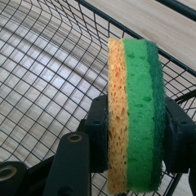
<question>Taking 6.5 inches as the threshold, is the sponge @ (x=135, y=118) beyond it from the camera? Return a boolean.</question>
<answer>False</answer>
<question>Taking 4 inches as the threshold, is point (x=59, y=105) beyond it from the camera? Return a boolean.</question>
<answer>True</answer>
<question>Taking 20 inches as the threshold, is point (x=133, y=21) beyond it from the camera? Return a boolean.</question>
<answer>False</answer>
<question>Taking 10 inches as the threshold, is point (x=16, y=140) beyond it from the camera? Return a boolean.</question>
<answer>False</answer>
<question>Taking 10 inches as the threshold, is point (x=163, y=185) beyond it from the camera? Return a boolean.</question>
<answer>False</answer>
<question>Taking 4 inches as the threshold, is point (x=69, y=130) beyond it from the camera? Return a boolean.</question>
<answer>True</answer>
